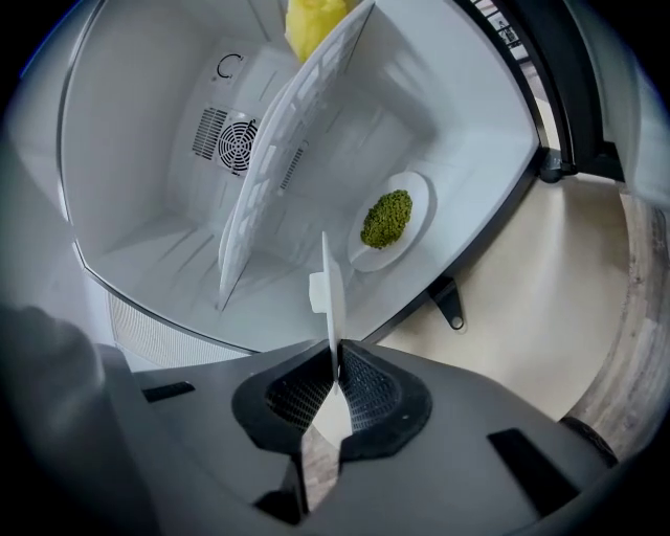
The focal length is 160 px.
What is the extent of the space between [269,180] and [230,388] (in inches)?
7.20

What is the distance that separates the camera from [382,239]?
0.196m

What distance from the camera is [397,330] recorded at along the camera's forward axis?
0.204 metres

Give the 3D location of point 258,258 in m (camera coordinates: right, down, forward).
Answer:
(-0.161, -0.014, 0.305)

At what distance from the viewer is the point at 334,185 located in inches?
10.64

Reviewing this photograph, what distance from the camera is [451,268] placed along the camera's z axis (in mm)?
131

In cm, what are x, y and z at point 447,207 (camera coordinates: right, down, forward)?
(11.3, -5.8, 13.7)

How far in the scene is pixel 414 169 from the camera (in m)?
0.199

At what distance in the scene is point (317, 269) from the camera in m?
0.370

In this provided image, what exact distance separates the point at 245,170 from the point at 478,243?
34.3 cm

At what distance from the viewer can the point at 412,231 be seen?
0.515ft

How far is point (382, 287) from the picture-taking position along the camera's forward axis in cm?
18.3

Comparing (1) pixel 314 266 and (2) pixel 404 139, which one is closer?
(2) pixel 404 139

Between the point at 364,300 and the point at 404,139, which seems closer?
the point at 364,300

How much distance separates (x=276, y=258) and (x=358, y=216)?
0.195 m

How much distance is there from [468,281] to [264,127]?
244 mm

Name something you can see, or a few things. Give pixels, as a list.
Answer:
- plate [332, 294]

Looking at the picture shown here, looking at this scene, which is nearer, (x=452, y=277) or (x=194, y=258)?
(x=452, y=277)
